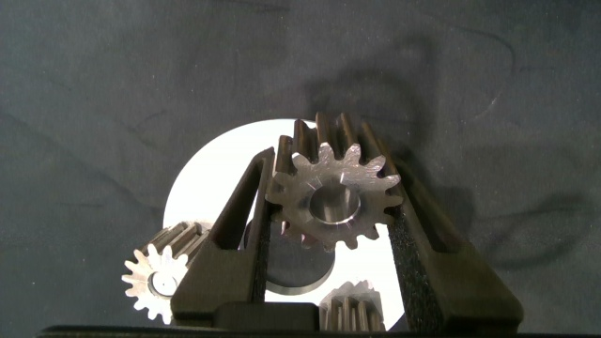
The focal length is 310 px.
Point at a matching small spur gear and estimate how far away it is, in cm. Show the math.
Location: (336, 178)
Endpoints: (275, 167), (401, 198)
Size in the image = √((401 - 275)² + (198 - 167)²) = 130 px
Actual size ≈ 4.0 cm
Depth = focal length × actual size / size in the image = 310 × 4.0 / 130 = 9.5 cm
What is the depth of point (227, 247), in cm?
8.2
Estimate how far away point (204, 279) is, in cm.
7.0
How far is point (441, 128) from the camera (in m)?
0.14
